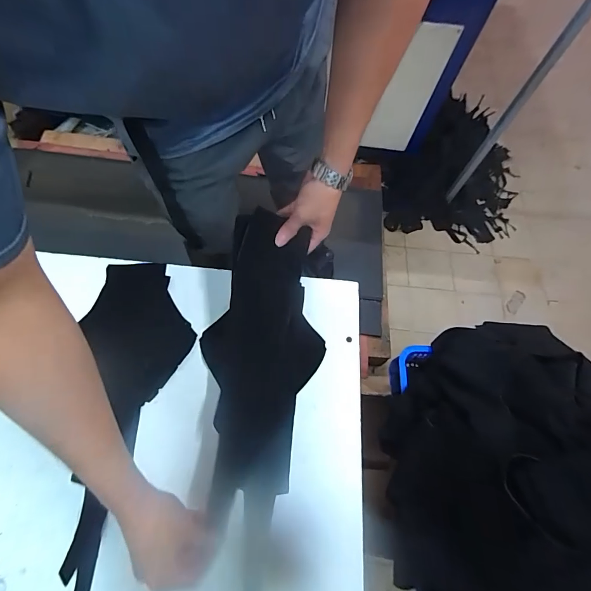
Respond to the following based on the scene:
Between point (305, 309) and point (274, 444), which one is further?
point (305, 309)

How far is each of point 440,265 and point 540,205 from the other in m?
0.64

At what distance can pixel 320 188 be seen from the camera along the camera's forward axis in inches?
20.58

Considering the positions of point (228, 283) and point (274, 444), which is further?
point (228, 283)

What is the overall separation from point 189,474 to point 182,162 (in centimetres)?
47.8

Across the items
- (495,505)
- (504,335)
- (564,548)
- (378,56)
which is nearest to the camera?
(378,56)

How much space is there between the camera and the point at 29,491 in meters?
0.48

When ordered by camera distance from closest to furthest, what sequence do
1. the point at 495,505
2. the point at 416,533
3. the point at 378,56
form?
the point at 378,56 → the point at 495,505 → the point at 416,533

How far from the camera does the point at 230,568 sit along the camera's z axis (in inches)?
18.20

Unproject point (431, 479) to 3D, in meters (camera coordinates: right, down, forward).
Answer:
(0.287, 0.397, 0.759)

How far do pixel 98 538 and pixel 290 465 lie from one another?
28.6 centimetres

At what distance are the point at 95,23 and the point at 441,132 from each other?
1837 millimetres

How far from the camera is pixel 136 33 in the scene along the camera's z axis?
0.23m

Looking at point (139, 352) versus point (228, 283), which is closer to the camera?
point (139, 352)

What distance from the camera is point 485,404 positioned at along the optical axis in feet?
2.38

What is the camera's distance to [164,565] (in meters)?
0.35

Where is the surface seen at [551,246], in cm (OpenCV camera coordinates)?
(113.8, -20.8, 168.5)

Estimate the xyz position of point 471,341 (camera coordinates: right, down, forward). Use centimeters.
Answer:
(43.6, 12.0, 91.6)

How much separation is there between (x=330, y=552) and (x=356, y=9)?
66.2 cm

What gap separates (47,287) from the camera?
32.5 cm

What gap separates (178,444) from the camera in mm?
530

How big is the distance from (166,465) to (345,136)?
52.8 cm

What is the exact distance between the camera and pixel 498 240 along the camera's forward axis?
1719 millimetres
